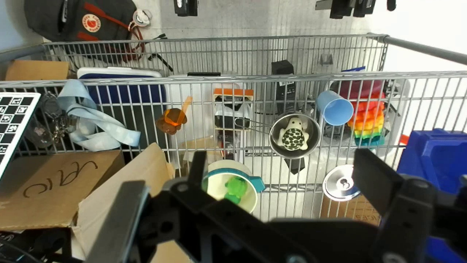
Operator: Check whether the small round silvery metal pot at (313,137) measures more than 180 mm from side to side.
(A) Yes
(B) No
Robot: B
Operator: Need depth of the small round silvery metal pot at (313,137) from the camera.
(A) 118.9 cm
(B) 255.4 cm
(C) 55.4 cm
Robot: C
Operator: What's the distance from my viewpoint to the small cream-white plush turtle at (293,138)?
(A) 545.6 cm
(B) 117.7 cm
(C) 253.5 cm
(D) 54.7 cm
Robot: D
